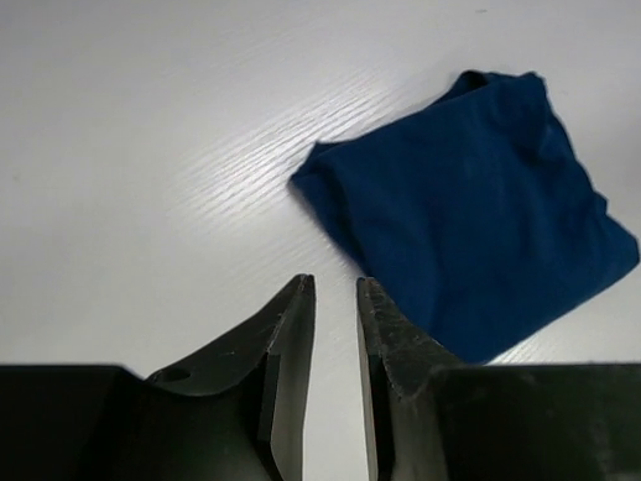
Report the depth value at point <629, 189>. I need it in centimetres.
Answer: 42.5
Please determine how far apart point <88, 158> and point <41, 4> are. I need it in centimetres.
Answer: 11.1
Where along the depth axis is point <124, 125>, counting from the camera, in centimetres?
Answer: 33.1
Find the distance between point <88, 158> and the camera. I need it in centimetres.
Answer: 32.2
what is distance of point <300, 58> to the camera
I need it in centimetres.
Answer: 36.9
Checking: how far is point <311, 200> from my camera right now, in centimetres?
Answer: 34.5
Compute the depth of point <41, 4> in camera coordinates. I need it in centimetres.
Answer: 33.1
